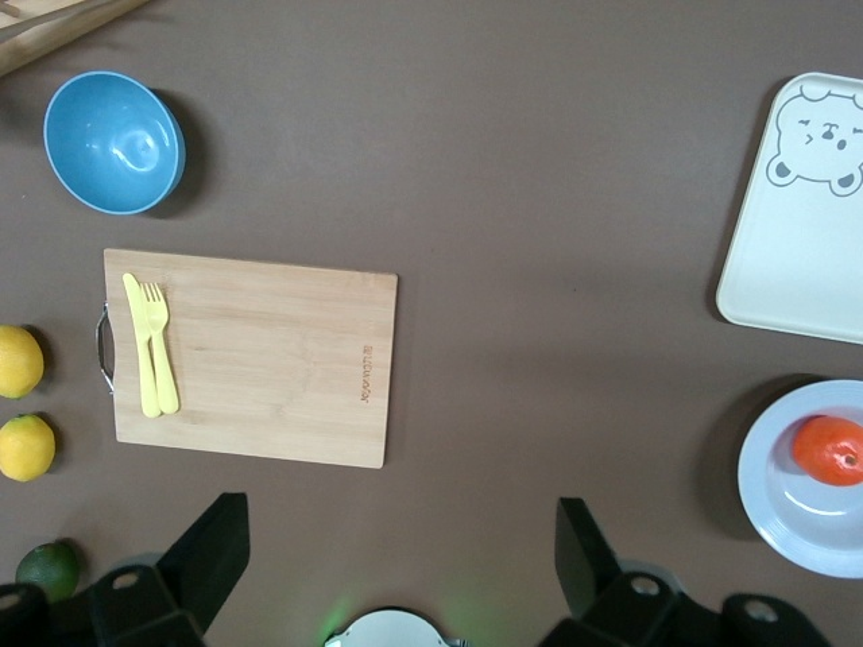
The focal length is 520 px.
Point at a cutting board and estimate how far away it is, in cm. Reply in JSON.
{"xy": [279, 349], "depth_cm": 60.5}
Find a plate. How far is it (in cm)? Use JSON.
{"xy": [792, 275], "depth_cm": 58.2}
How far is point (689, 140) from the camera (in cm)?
55.5
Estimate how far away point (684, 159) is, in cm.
55.9
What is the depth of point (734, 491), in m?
0.655
